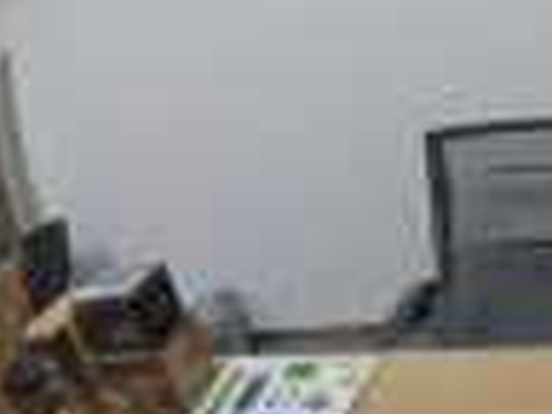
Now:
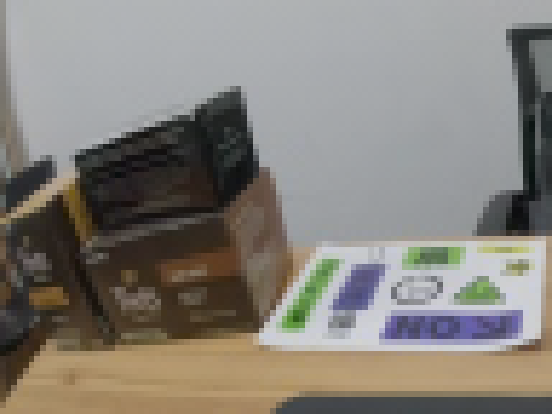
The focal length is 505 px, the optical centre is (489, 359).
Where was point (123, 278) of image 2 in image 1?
[106, 383]
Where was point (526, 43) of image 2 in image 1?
[439, 144]
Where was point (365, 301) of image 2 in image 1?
[251, 403]
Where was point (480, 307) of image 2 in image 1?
[312, 413]
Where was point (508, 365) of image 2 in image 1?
out of view
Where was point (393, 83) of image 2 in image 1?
[360, 161]
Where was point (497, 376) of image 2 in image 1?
out of view
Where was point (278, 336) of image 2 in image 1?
out of view
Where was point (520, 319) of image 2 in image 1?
out of view
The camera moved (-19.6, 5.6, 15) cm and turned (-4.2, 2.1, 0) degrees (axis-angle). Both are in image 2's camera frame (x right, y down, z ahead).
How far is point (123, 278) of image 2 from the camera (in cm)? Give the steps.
In image 1: (106, 383)
Lens distortion: too large to triangulate
Estimated depth ≈ 30.5 cm
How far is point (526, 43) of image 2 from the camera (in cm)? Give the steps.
In image 1: (439, 144)
Lens distortion: too large to triangulate
Estimated depth ≈ 75.6 cm
